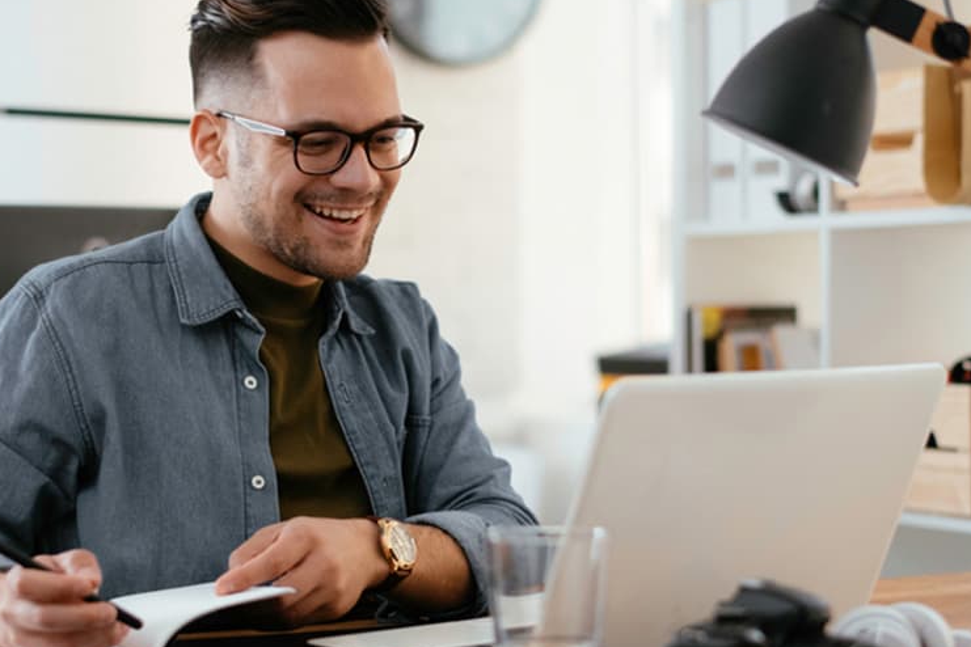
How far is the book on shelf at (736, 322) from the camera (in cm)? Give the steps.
Endpoints: (689, 327), (797, 322)
Actual span ≈ 17.8 cm
Span in the image = √((797 − 689)² + (327 − 322)²) = 108 px
Focal length ≈ 1710 px
Distance = focal length × actual span ÷ span in the image = 1710 × 17.8 ÷ 108 = 281.8 cm
